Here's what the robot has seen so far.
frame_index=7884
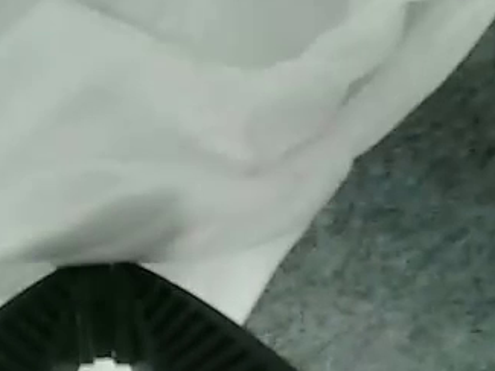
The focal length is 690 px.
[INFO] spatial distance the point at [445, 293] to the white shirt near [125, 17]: 106 millimeters
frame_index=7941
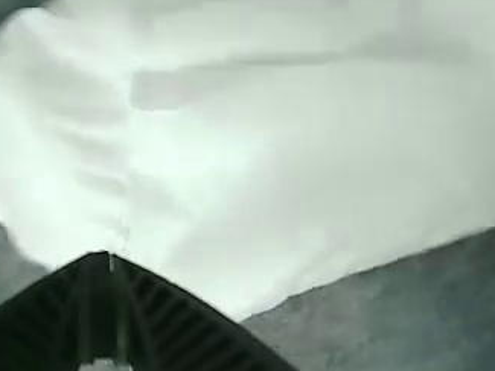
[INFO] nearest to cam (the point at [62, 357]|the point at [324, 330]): the point at [62, 357]
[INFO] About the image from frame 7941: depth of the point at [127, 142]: 210 millimeters
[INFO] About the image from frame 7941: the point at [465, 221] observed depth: 226 millimeters
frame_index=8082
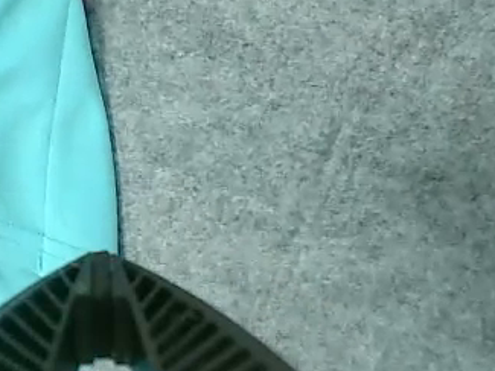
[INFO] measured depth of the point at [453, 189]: 293 millimeters
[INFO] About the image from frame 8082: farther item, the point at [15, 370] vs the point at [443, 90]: the point at [443, 90]
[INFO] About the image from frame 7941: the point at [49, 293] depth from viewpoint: 116 millimeters
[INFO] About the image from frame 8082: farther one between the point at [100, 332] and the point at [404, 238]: the point at [404, 238]
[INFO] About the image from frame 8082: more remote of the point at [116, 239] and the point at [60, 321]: the point at [116, 239]
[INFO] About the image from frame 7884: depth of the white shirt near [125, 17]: 134 millimeters
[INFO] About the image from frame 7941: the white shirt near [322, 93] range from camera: 209 millimeters
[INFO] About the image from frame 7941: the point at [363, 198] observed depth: 222 millimeters
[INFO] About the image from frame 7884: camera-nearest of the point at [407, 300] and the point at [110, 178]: the point at [110, 178]
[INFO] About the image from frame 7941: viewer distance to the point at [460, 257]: 231 millimeters
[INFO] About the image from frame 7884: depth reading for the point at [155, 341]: 130 millimeters
